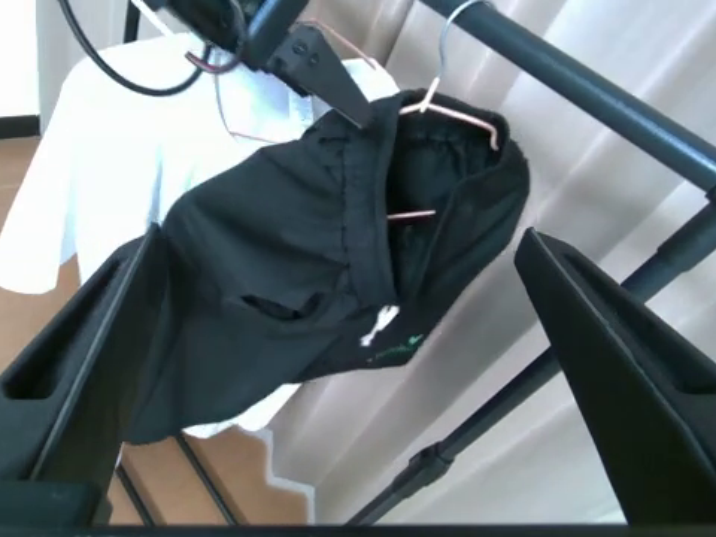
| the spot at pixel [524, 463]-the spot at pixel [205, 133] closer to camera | The spot at pixel [205, 133]. |
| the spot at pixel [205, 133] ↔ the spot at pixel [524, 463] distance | 0.696 m. |
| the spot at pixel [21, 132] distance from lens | 1.619 m. |
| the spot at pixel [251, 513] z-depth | 1.184 m. |
